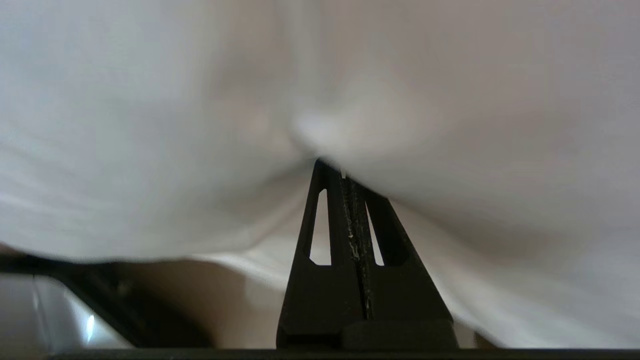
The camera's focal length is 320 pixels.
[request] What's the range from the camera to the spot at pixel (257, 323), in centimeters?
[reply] Relative to the camera, the spot at pixel (257, 323) sits at a depth of 64.5 cm.
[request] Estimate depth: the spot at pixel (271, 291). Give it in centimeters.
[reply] The spot at pixel (271, 291) has a depth from the camera of 64.2 cm.
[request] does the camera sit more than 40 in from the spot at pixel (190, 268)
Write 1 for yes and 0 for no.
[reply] 0
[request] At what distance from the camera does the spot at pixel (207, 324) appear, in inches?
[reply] Seen from the camera, the spot at pixel (207, 324) lies at a depth of 25.2 in.
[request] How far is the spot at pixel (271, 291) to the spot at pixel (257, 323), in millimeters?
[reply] Measured in 3D, the distance from the spot at pixel (271, 291) to the spot at pixel (257, 323) is 71 mm.
